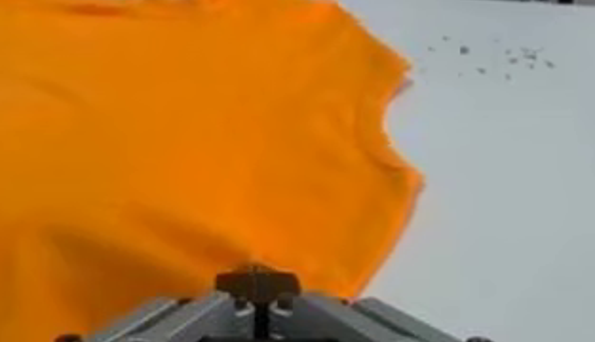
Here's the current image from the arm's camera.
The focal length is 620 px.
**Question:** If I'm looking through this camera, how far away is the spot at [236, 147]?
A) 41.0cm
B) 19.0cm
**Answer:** A)

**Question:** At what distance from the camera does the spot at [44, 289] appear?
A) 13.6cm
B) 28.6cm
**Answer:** B)

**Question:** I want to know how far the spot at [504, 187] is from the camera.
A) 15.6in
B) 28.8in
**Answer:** A)

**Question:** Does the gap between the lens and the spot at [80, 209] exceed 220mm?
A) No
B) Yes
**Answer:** B)

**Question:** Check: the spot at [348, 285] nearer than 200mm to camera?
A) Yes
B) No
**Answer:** B)

